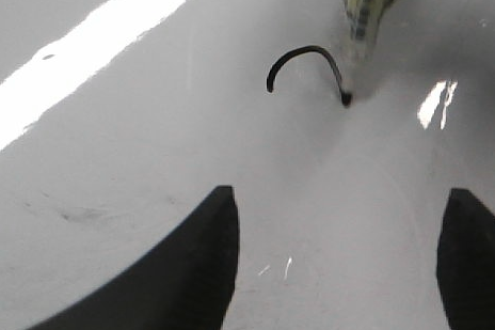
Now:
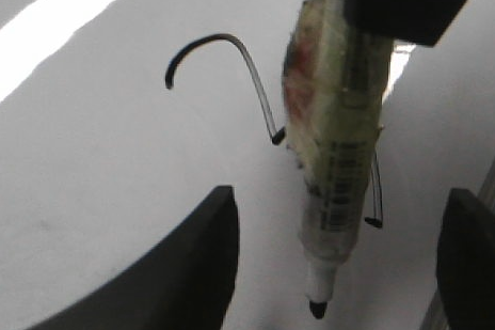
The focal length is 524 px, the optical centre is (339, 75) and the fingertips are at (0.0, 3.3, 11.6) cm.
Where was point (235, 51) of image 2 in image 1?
[324, 62]
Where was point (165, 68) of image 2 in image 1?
[267, 74]
